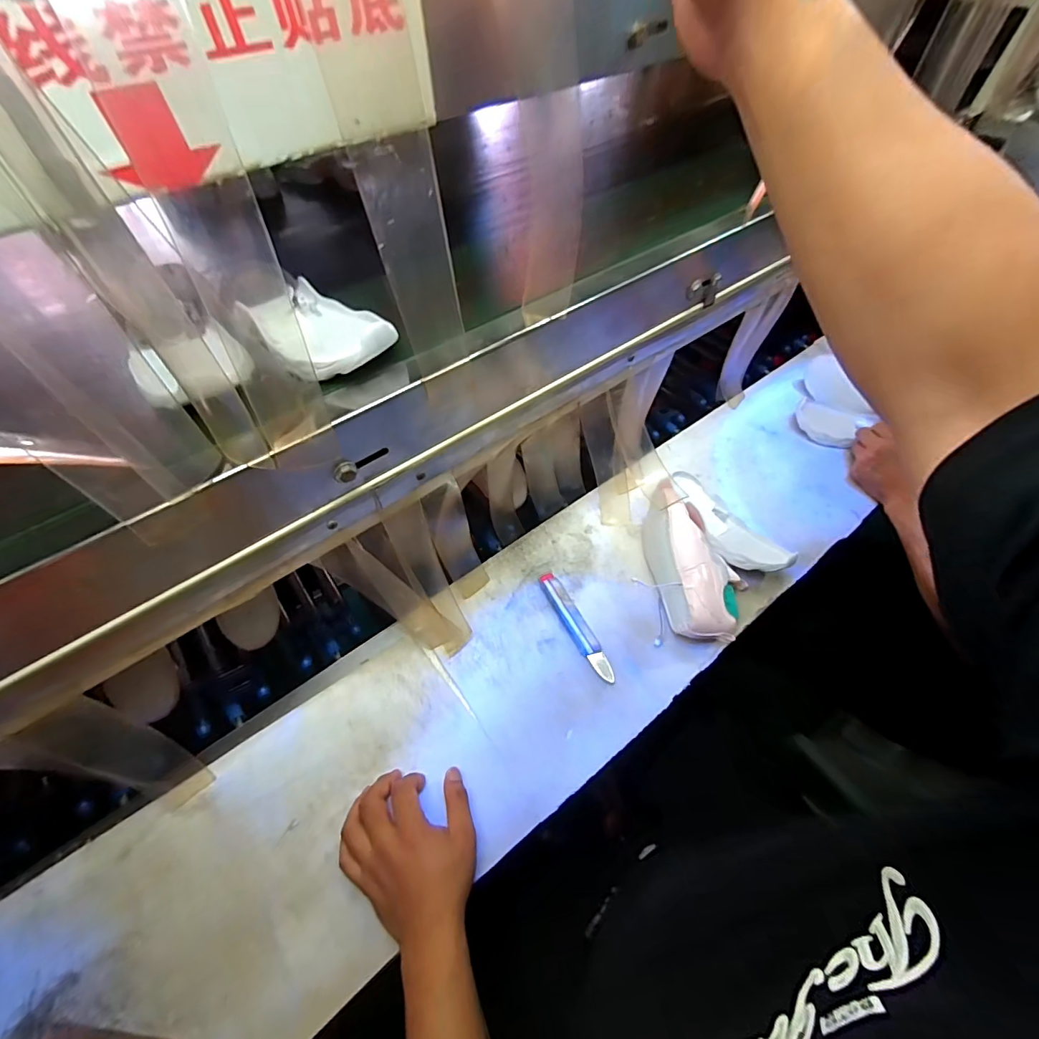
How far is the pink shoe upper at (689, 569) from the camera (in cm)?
60.6
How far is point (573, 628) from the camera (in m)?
0.586
